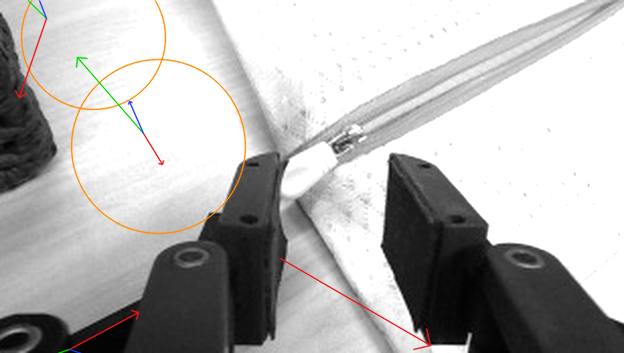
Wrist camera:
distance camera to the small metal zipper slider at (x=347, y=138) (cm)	13.5
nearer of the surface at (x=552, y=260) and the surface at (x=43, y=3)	surface at (x=552, y=260)
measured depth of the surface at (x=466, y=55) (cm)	17.1
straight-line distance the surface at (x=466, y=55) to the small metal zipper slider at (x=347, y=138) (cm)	7.0
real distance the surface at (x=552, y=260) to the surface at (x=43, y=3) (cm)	15.6
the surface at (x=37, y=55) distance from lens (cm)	12.9
